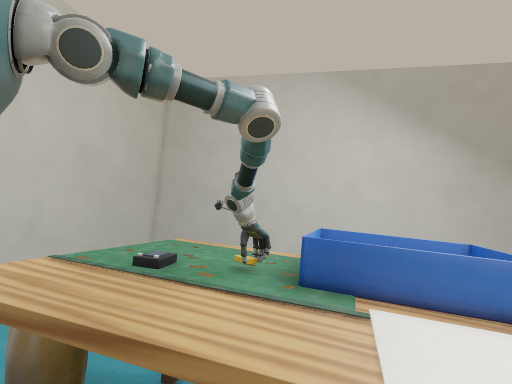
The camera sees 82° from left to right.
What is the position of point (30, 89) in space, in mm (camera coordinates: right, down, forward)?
(-1824, -829, 2372)

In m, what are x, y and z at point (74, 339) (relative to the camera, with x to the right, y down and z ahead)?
(-0.308, 0.251, 0.498)

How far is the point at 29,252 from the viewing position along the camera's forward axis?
245.9cm

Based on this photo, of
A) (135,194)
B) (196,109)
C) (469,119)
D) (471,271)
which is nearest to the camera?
(471,271)

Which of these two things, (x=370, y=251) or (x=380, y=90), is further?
(x=380, y=90)

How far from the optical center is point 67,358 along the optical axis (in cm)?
119.0

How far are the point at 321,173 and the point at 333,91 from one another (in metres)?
0.958

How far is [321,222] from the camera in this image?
331.4 cm

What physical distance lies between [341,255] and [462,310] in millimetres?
312

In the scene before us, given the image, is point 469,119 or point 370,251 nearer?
point 370,251

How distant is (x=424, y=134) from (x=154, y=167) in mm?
3250

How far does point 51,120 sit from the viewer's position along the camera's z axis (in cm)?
255.5

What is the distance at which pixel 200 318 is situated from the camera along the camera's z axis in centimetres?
56.7

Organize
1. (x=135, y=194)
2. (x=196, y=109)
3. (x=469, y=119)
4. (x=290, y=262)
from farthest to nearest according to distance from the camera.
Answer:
1. (x=196, y=109)
2. (x=135, y=194)
3. (x=469, y=119)
4. (x=290, y=262)

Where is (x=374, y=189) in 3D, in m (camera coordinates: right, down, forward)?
(1.281, -0.027, 3.172)

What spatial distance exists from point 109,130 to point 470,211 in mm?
3803

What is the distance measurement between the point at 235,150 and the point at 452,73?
97.74 inches

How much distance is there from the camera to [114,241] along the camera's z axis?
10.993 ft

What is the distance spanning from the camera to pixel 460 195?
2927 mm

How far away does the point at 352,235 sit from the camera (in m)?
1.340

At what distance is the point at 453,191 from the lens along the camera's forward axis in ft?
9.670

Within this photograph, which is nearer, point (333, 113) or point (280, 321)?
point (280, 321)

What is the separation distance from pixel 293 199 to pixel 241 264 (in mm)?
2398
